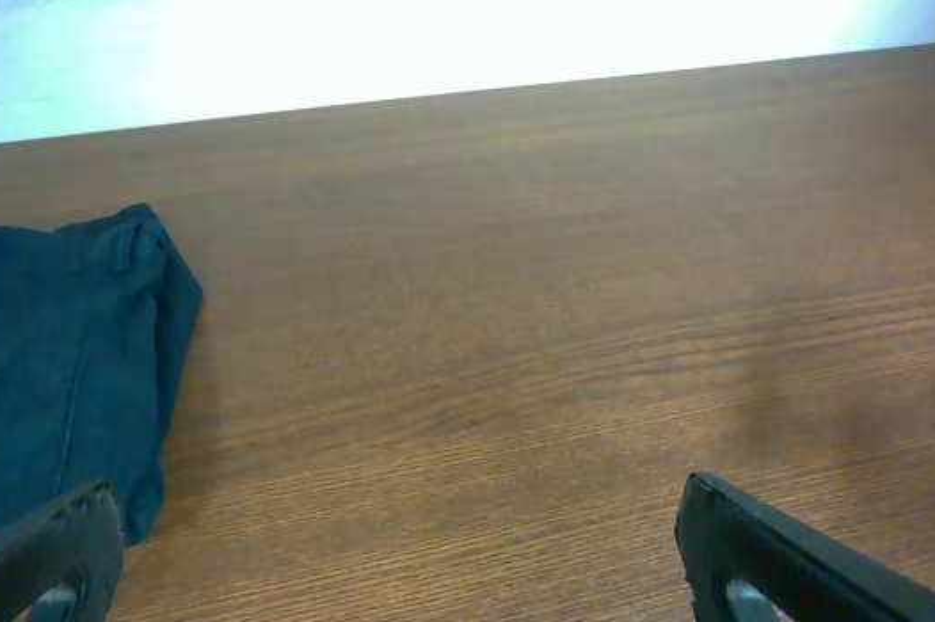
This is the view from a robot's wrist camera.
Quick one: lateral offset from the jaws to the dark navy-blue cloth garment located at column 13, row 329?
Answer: That's 19.7 cm to the left.
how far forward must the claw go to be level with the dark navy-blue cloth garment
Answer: 18.2 cm.
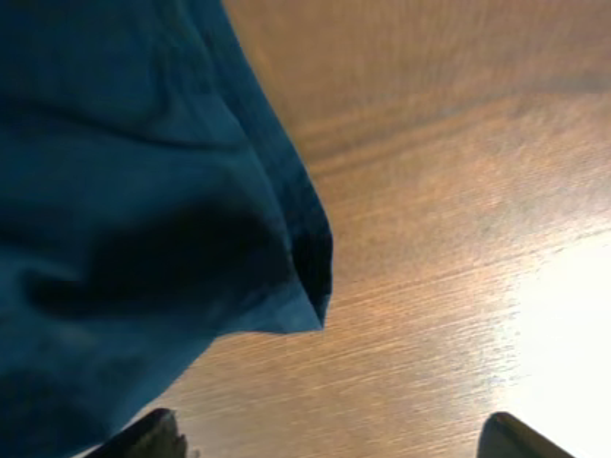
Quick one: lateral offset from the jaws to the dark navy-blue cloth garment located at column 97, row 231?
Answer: That's 13.0 cm to the left.
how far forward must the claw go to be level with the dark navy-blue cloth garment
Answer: 17.2 cm.
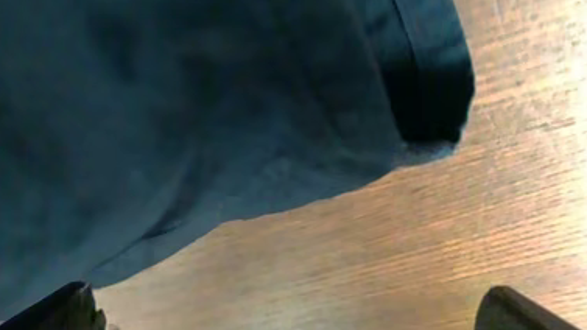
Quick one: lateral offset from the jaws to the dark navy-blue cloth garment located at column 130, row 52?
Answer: That's 4.4 cm to the left.
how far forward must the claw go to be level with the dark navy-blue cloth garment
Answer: 6.5 cm.
